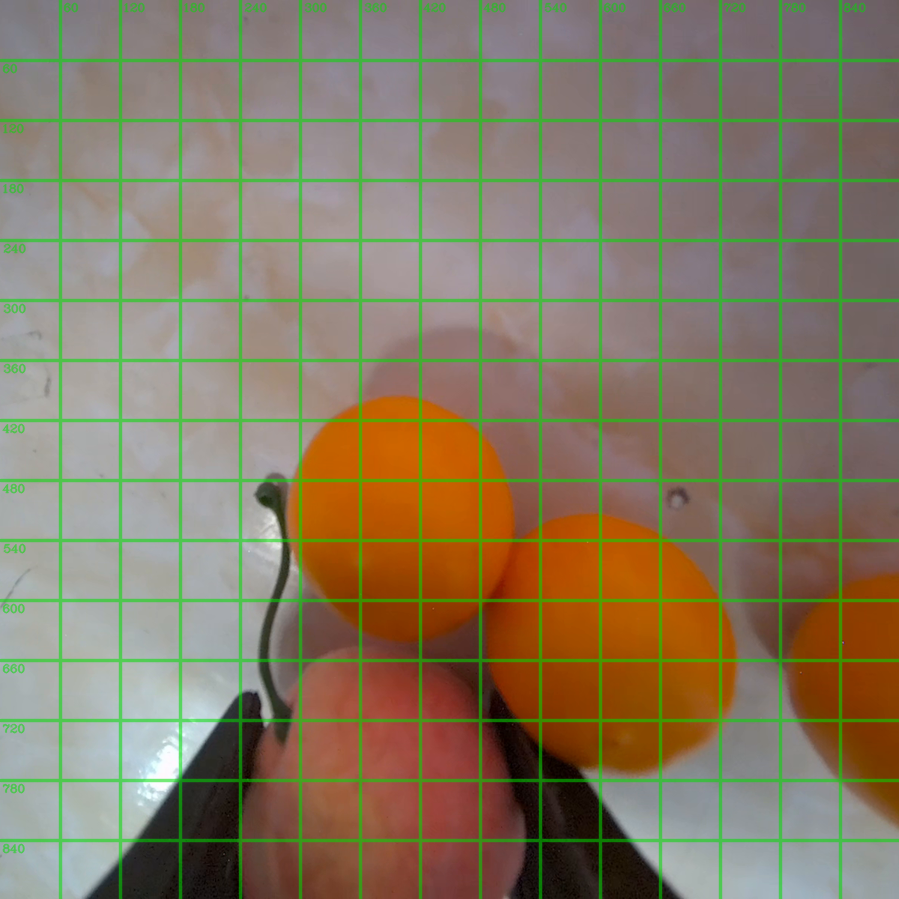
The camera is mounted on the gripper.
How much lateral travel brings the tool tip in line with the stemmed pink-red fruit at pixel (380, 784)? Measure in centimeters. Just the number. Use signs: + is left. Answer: -0.1
